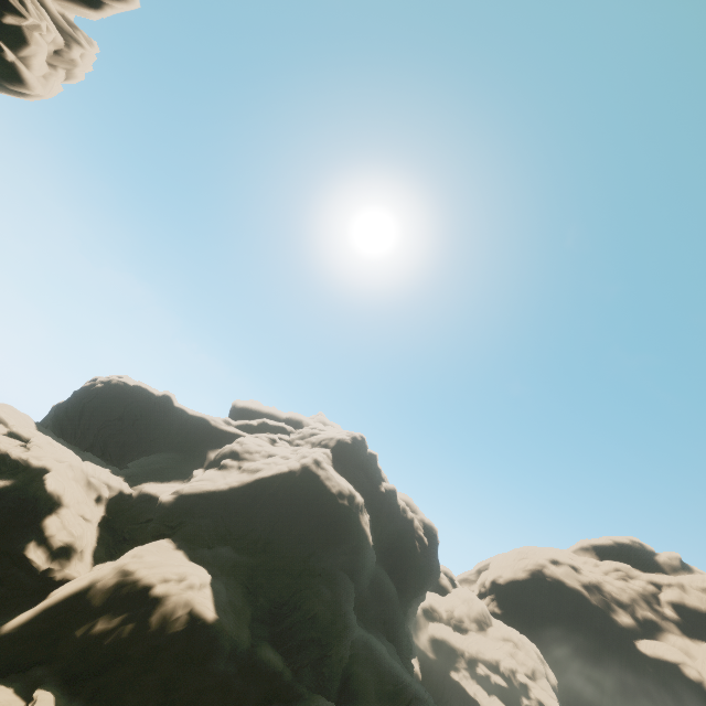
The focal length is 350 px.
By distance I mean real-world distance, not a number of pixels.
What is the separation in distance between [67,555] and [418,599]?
2036 inches

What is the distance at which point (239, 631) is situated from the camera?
1115 inches

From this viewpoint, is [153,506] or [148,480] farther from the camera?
[148,480]

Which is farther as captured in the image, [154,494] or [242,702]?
[154,494]

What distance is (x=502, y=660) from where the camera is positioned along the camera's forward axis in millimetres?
67562

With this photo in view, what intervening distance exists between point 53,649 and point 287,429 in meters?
41.7

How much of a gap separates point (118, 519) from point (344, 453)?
30.7 meters

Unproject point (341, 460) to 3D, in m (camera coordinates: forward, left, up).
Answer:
(55.00, 1.80, -16.76)

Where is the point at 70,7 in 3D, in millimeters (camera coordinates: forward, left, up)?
(25062, 20089, 24553)

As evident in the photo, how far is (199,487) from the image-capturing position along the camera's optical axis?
123ft

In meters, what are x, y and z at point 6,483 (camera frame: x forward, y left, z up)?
(25.92, 25.48, -9.60)

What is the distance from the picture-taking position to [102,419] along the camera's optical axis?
49.9 meters

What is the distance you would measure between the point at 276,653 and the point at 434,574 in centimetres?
3913

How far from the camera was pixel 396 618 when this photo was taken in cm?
5088

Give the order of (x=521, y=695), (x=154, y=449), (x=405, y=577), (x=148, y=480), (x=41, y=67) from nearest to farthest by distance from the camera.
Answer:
(x=41, y=67), (x=148, y=480), (x=154, y=449), (x=405, y=577), (x=521, y=695)

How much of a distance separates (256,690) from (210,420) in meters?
32.6

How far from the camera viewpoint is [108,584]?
979 inches

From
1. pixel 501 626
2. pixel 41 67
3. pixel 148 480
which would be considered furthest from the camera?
pixel 501 626

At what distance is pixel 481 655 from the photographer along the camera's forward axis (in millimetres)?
68938

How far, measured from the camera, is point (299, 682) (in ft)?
96.6

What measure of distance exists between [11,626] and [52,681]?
4.55 m

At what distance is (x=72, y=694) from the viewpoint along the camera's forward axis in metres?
20.3
